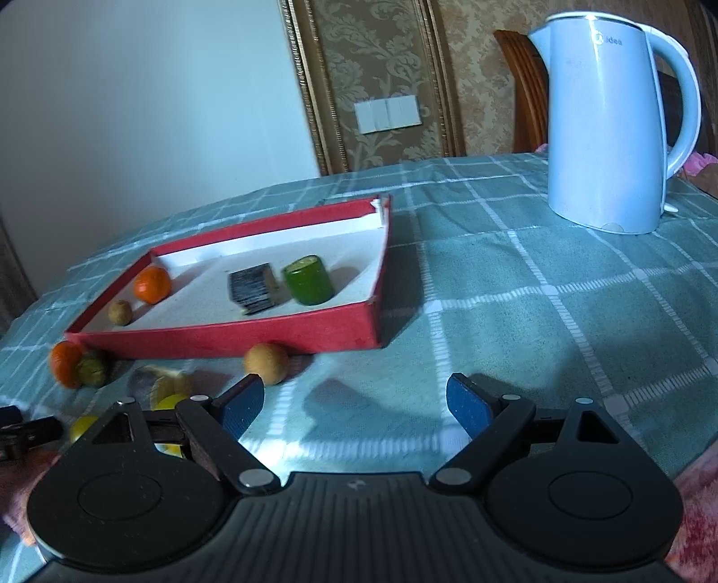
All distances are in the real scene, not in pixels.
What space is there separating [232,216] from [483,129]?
2.701ft

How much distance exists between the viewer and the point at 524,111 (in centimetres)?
80.0

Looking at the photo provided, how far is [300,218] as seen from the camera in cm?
35.3

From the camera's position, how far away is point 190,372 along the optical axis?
216 millimetres

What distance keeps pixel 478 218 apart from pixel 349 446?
280 mm

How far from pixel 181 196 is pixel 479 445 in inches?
41.40

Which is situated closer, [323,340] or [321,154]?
[323,340]

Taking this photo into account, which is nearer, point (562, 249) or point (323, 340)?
point (323, 340)

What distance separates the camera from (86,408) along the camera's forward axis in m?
0.198

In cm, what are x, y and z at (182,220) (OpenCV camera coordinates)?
(-36.9, -16.6, 63.5)

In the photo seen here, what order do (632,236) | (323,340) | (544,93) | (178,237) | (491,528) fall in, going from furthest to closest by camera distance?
(544,93)
(178,237)
(632,236)
(323,340)
(491,528)

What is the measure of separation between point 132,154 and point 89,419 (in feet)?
3.177

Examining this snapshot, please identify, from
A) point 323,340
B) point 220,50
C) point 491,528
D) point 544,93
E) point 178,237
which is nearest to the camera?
point 491,528

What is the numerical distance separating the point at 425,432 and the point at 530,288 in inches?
5.43

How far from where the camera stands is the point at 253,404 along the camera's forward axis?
11.6 cm

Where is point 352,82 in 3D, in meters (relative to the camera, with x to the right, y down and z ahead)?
(-0.009, -0.562, 0.743)

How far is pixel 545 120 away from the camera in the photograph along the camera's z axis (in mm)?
778

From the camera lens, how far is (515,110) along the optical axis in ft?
2.755

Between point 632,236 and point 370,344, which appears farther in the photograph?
point 632,236

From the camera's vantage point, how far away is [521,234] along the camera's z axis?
11.34 inches

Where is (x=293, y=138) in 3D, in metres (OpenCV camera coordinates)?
(-0.178, -0.453, 0.865)

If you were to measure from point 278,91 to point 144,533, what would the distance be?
990mm

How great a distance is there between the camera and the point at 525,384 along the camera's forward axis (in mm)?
155
